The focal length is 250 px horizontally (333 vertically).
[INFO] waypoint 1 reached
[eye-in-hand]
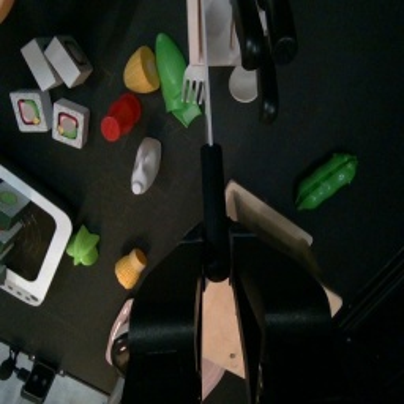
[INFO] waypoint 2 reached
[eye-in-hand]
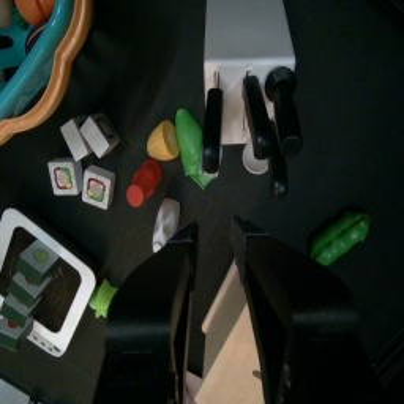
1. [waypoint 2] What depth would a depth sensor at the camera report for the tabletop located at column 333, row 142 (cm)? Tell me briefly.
Close to 32.4 cm.
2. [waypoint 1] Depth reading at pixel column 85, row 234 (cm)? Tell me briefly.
The camera is 38.7 cm from pixel column 85, row 234.
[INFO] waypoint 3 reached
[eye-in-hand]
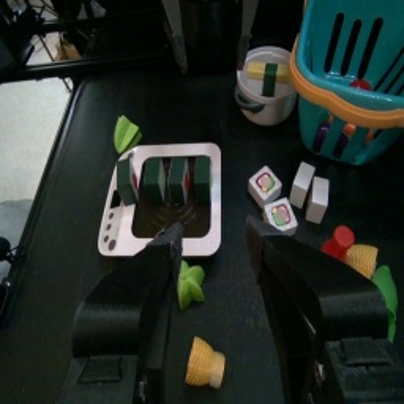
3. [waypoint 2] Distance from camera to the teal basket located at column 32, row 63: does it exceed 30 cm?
no
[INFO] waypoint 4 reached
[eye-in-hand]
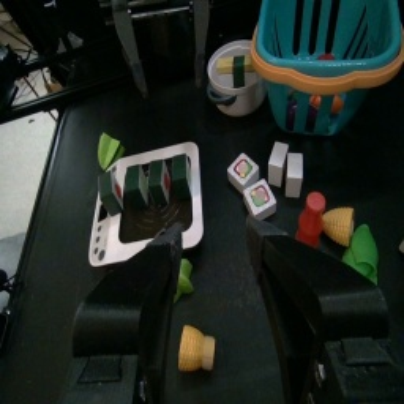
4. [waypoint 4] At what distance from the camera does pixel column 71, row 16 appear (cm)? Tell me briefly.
About 67.6 cm from the camera.
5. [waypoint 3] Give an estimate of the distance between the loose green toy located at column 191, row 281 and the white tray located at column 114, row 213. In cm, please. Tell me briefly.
roughly 14.6 cm
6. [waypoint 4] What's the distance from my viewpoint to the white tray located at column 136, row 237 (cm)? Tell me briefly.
Somewhere near 36.1 cm.
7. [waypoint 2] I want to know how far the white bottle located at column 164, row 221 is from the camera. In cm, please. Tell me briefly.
32.2 cm from the camera.
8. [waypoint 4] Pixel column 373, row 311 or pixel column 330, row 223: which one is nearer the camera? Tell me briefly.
Pixel column 373, row 311, I think.
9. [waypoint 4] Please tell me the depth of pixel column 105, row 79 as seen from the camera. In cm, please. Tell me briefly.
About 59.5 cm from the camera.
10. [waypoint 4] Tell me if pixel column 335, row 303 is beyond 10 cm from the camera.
no
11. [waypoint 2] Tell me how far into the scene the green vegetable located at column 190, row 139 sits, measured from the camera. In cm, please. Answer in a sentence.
The green vegetable located at column 190, row 139 sits about 32.5 cm away.
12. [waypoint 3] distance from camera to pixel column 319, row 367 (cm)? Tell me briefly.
Approximately 7.4 cm.
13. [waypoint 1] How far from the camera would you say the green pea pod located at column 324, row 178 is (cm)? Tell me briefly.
Close to 33.0 cm.
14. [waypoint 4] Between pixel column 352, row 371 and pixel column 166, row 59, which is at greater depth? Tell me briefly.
Pixel column 166, row 59 is the more distant one.
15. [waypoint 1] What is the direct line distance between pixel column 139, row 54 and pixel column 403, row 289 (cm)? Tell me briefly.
It comes to 47.7 cm.
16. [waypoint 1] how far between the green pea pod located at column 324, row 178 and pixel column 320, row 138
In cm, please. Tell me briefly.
Roughly 4.1 cm in a straight line.
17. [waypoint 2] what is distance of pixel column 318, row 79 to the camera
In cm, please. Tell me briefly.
About 30.6 cm.
